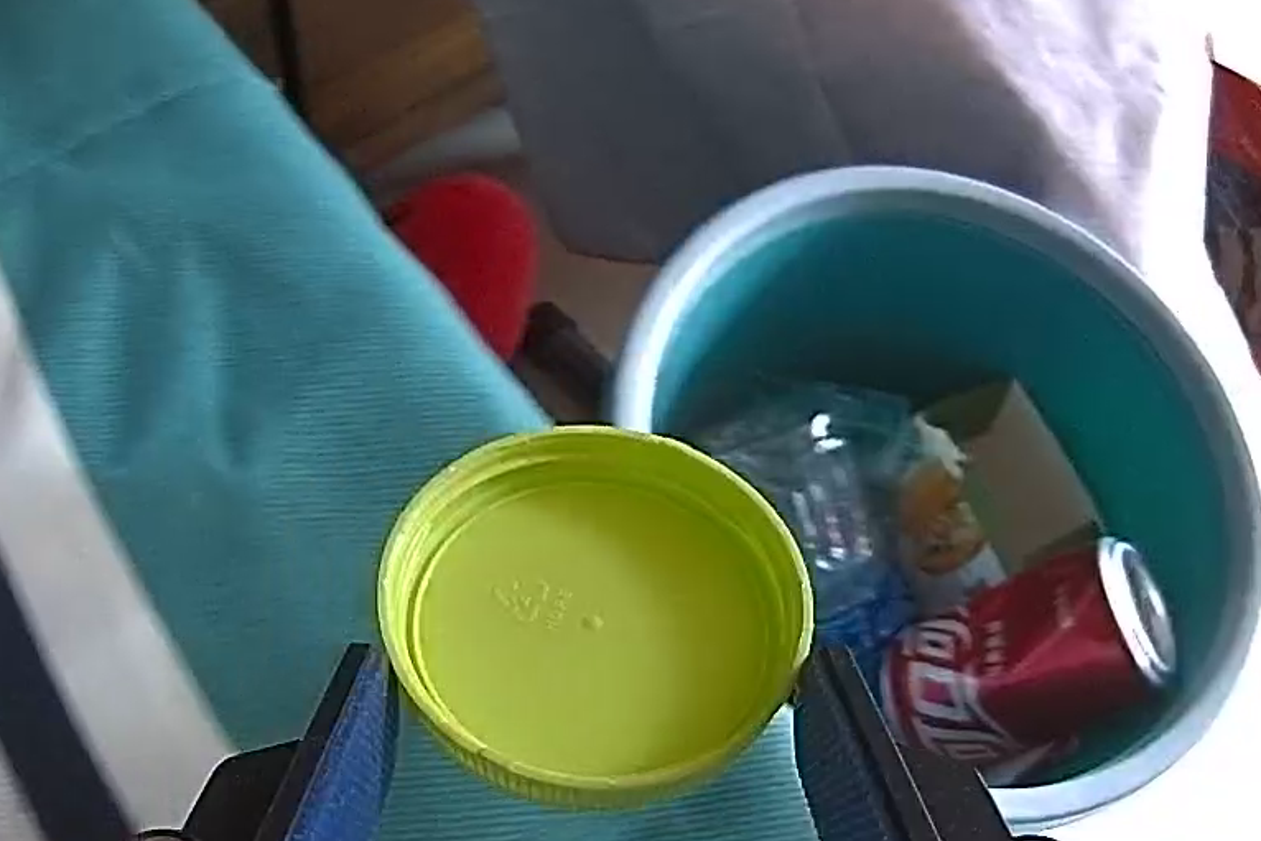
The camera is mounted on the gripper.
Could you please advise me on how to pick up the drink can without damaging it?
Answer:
Please grip it gently around its sides, since thin metal can dent under too much pressure.
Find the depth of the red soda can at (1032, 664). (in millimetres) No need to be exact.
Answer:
About 300 millimetres.
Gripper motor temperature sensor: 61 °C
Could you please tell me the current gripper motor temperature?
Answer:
The gripper motor temperature is 61 °C.
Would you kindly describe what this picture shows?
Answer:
A gripper holds a yellow-green plastic lid beside a teal fabric surface, with a round bin containing a red can, clear plastic and other items next to it.
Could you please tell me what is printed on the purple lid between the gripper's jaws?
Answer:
The lid is actually yellow-green rather than purple, and it has a small raised recycling mark inside.
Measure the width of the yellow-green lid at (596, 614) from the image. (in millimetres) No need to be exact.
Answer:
About 55 millimetres.
